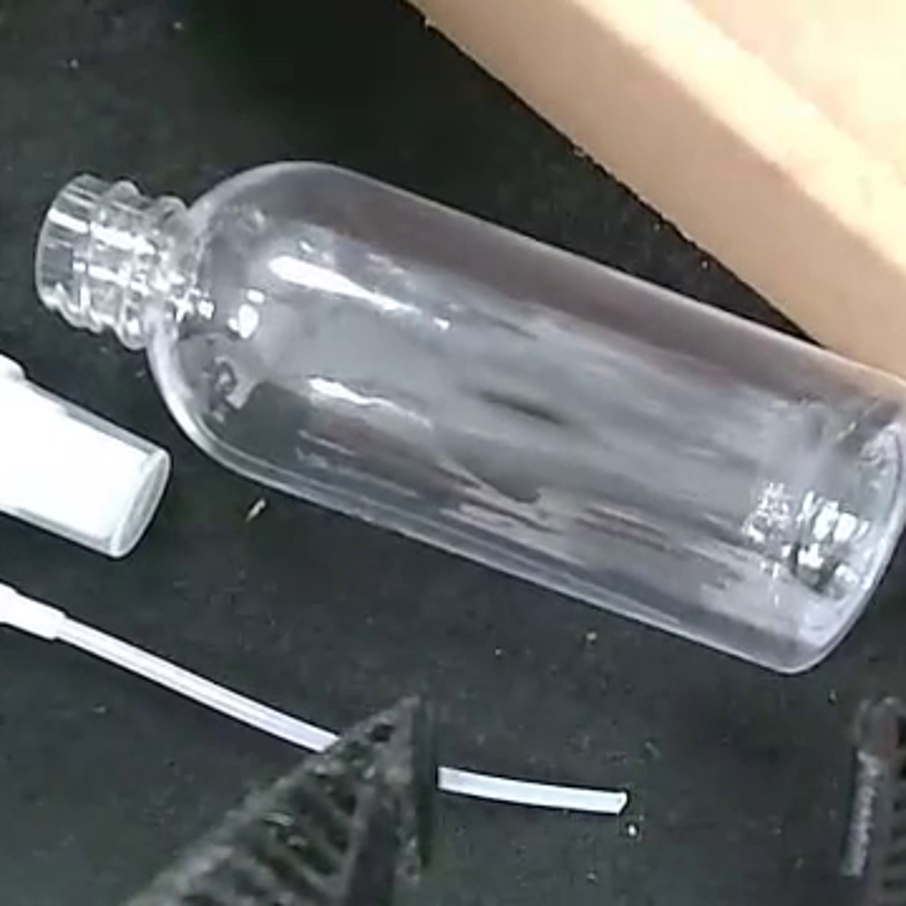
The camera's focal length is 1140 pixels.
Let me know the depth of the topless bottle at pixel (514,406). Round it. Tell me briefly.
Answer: Approximately 0.14 m.
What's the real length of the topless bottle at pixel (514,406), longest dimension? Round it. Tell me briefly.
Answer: Best guess, 0.11 m.
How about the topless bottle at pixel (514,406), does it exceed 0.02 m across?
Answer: Yes.
